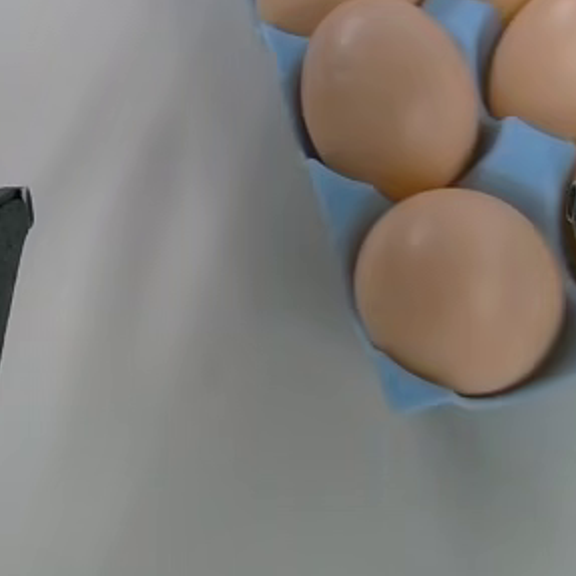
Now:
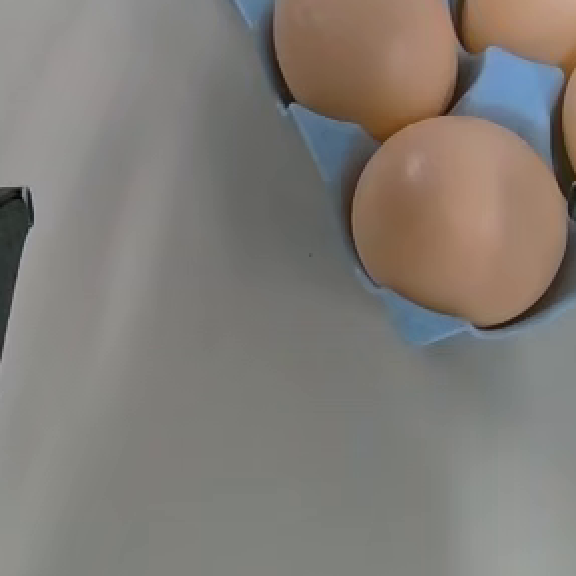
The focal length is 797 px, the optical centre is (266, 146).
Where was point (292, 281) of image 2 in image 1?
[298, 325]
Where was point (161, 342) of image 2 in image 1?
[169, 372]
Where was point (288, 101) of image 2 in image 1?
[309, 155]
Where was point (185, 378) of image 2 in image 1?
[187, 409]
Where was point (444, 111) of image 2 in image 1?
[457, 179]
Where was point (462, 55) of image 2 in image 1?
[485, 120]
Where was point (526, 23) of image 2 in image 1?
[548, 95]
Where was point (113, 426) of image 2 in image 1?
[116, 449]
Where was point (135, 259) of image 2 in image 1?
[153, 289]
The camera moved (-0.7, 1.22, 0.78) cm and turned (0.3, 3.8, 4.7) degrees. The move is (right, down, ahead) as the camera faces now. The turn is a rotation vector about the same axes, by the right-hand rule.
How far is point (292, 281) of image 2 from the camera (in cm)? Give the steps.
Match in image 1: (298, 325)
Lens distortion: small
With the camera's turn undone = (298, 325) rotated by (-0.3, -3.8, -4.7) degrees = (260, 328)
Disparity in y = 328 − 281 = 47 px
Pixels from centre = 328 − 146 = 182 px
Depth = (focal length × move down − pixels from centre × move ahead) ÷ disparity = (797 × 1.22 − 182 × 0.78) ÷ 47 = (972.34 − 141.96) ÷ 47 = 830.38 ÷ 47 = 17.7 cm
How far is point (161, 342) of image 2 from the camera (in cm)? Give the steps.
Match in image 1: (169, 372)
Lens distortion: small
With the camera's turn undone = (169, 372) rotated by (-0.3, -3.8, -4.7) degrees = (134, 388)
Disparity in y = 388 − 342 = 46 px
Pixels from centre = 388 − 146 = 242 px
Depth = (focal length × move down − pixels from centre × move ahead) ÷ disparity = (797 × 1.22 − 242 × 0.78) ÷ 46 = (972.34 − 188.76) ÷ 46 = 783.58 ÷ 46 = 17.0 cm
